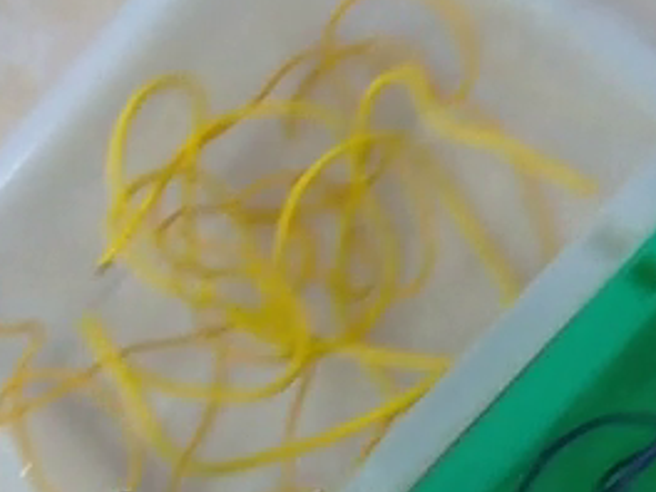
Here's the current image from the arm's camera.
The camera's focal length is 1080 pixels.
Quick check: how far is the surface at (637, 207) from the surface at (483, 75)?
Roughly 5.8 cm.
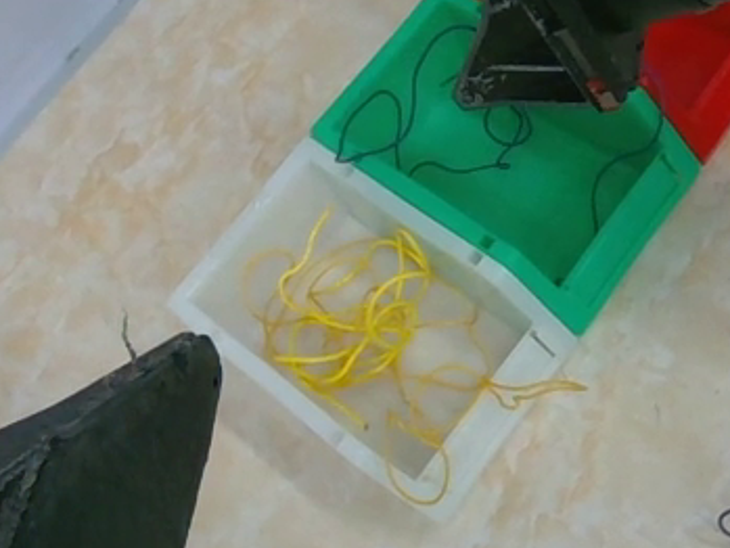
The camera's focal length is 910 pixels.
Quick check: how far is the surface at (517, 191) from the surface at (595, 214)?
Roughly 5.0 cm.
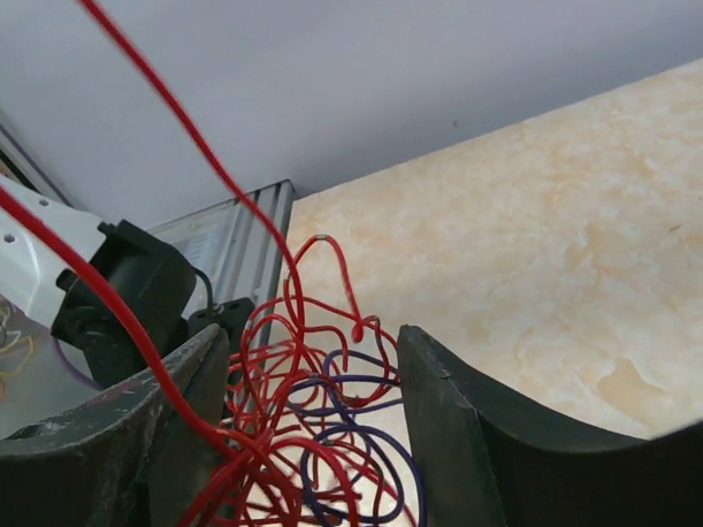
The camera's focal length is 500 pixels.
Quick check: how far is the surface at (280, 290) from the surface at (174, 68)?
Roughly 28.0 cm.
